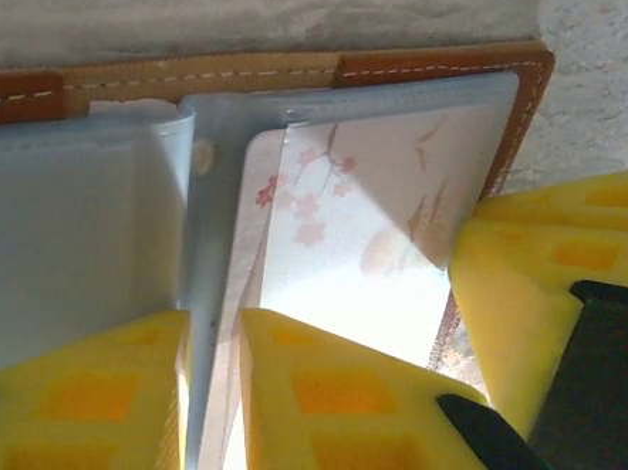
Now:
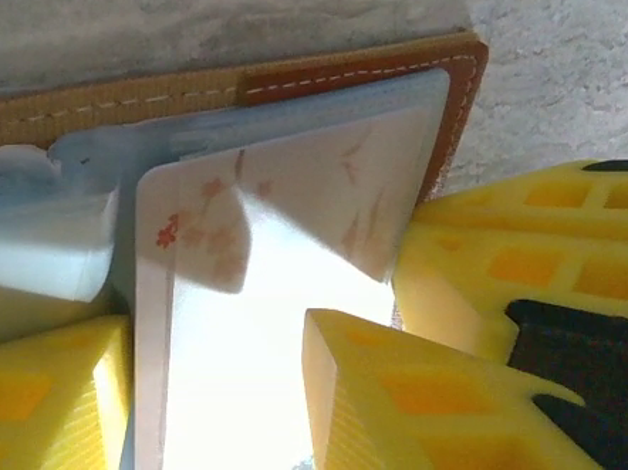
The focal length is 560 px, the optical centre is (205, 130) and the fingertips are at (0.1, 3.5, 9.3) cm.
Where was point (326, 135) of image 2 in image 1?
[405, 120]
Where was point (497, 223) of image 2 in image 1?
[558, 219]
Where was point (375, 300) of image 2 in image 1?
[431, 283]
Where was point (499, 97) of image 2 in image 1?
[560, 106]
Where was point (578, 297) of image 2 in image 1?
out of view
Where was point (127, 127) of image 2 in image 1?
[241, 95]
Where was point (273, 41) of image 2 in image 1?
[367, 33]
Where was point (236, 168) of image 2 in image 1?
[329, 141]
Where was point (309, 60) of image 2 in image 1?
[396, 51]
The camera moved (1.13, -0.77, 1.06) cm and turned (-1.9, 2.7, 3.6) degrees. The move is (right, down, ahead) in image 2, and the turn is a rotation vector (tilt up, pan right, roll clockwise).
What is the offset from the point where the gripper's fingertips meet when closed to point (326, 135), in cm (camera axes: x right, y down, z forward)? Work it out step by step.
Same point in image 1: (405, 120)
Lens distortion: small
Without the rotation = (405, 120) rotated by (1.9, -2.7, -3.6) degrees = (374, 90)
Shift in x = 374 - 326 = 48 px
Pixels from centre = 374 - 205 = 169 px
Depth = (focal length · move right - pixels from centre · move ahead) / shift = (560 · 1.13 - 169 · 1.06) / 48 = (632.8 - 179.14) / 48 = 453.66 / 48 = 9.5 cm
Right of the camera = (x - centre x) · depth / focal length = (326 - 205) · 9.5 / 560 = 2.1 cm
Down from the camera = (y - centre y) · depth / focal length = (135 - 130) · 9.5 / 560 = 0.1 cm
Offset = (right, down, depth) - fingertips = (2.1, 0.1, 9.5) - (0.1, 3.5, 9.3) = (2.0, -3.4, 0.2) cm
Between the fingers? no
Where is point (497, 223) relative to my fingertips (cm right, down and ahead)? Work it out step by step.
Same point in image 1: (558, 219)
Lens distortion: small
Without the rotation = (558, 219) rotated by (1.9, -2.7, -3.6) degrees = (525, 177)
Shift in y = 177 - 223 = -46 px
Pixels from centre = 177 - 130 = 47 px
Depth = (focal length · move down - pixels from centre · move ahead) / shift = (560 · (-0.77) - 47 · 1.06) / (-46) = (-431.2 - 49.82) / (-46) = -481.02 / (-46) = 10.5 cm
Right of the camera = (x - centre x) · depth / focal length = (497 - 205) · 10.5 / 560 = 5.5 cm
Down from the camera = (y - centre y) · depth / focal length = (223 - 130) · 10.5 / 560 = 1.7 cm
Offset = (right, down, depth) - fingertips = (5.5, 1.7, 10.5) - (0.1, 3.5, 9.3) = (5.4, -1.8, 1.2) cm
Between the fingers? no
